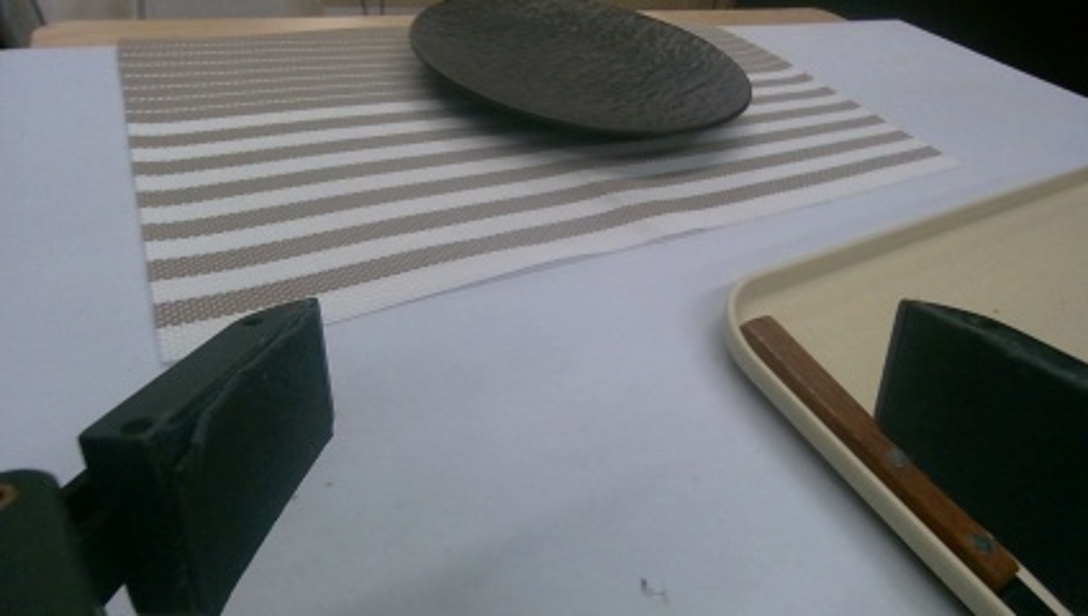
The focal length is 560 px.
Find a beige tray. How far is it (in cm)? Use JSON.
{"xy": [991, 260], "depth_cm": 27.7}
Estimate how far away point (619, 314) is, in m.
0.210
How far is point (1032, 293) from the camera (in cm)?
26.2
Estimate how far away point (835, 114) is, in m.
0.394
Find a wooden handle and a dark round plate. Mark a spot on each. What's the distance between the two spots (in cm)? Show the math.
Wooden handle: pixel (799, 370), depth: about 18.1 cm
Dark round plate: pixel (576, 62), depth: about 36.4 cm
Offset across the image: about 19.2 cm
Depth offset = 36.4 - 18.1 = 18.3 cm
Total distance = sqrt(offset across the image^2 + depth offset^2) = sqrt(19.2^2 + 18.3^2) = 26.5 cm
